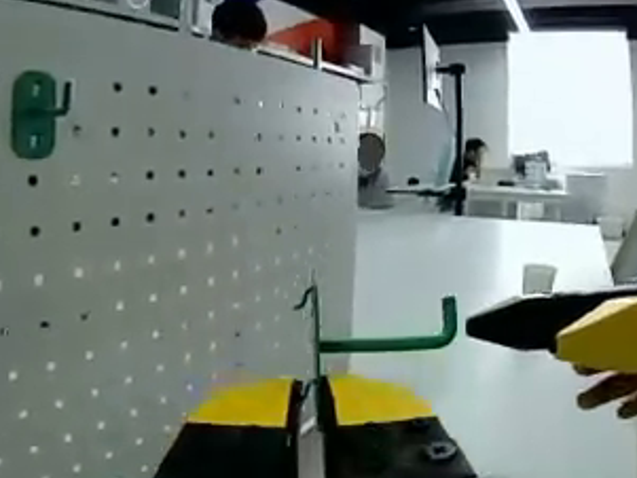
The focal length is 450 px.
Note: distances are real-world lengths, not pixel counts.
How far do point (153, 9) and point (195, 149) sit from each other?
275.4 centimetres

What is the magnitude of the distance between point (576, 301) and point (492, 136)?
549.8cm

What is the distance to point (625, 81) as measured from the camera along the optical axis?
437.5 cm

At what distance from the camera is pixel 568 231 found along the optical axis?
1554 mm

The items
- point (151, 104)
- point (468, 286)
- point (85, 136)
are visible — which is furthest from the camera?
point (468, 286)

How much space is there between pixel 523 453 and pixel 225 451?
43.6 centimetres

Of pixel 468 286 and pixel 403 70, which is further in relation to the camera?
pixel 403 70

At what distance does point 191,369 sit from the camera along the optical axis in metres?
0.308

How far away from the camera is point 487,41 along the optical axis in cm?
499.6

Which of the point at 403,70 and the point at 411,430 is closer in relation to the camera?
the point at 411,430

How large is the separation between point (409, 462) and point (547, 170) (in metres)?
4.257

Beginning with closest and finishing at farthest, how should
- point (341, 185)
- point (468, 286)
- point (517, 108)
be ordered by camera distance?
point (341, 185) < point (468, 286) < point (517, 108)

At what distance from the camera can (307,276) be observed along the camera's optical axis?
0.423m

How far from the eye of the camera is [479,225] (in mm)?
1763

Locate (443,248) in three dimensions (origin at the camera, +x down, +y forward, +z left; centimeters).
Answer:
(3.6, 136.5, -38.8)

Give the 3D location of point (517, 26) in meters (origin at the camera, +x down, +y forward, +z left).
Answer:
(-2.462, 4.565, -2.441)

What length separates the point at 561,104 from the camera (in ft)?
15.638

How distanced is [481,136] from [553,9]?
1890 millimetres

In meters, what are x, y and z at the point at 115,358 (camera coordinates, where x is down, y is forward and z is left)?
(0.078, 0.250, 0.123)

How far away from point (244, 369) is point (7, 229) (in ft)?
0.745

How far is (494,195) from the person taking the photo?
333.4cm

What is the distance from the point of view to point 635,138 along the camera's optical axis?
4.420 metres
